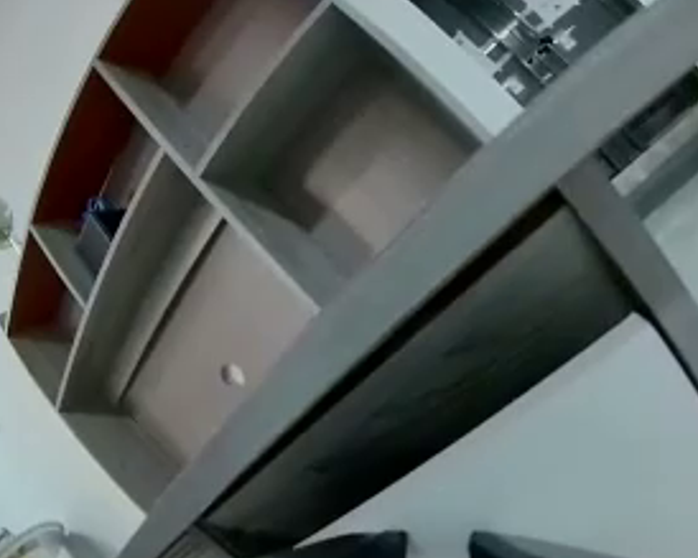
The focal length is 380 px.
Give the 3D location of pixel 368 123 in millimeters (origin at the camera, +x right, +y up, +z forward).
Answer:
(14, 140, 342)

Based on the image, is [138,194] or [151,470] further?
[151,470]

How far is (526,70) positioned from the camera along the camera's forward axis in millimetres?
1884

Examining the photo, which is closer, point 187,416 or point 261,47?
point 261,47

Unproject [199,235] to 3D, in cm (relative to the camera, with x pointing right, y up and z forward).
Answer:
(-16.0, 4.8, 41.7)

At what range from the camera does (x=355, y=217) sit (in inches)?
14.19

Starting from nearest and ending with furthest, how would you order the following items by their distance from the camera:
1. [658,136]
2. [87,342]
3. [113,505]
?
1. [87,342]
2. [113,505]
3. [658,136]

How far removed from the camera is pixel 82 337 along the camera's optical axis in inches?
16.34

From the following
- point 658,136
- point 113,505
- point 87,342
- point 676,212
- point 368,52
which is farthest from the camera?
point 658,136

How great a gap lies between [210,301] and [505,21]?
7.555ft

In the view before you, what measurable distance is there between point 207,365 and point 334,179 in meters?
0.27

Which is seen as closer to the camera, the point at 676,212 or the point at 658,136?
the point at 676,212

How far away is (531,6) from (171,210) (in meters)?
2.35

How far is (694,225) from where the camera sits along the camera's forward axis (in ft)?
3.57

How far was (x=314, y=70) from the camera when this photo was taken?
30.6 centimetres

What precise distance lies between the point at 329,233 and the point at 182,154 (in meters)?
0.15

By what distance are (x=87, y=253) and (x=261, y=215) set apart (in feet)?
0.74

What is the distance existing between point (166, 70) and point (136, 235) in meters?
0.19

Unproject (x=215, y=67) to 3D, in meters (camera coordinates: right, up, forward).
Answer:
(-0.144, 0.220, 0.388)

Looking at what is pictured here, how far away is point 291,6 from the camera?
0.35 m

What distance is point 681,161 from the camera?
57.10 inches

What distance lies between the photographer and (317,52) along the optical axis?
290 millimetres

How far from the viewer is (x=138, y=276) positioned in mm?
421
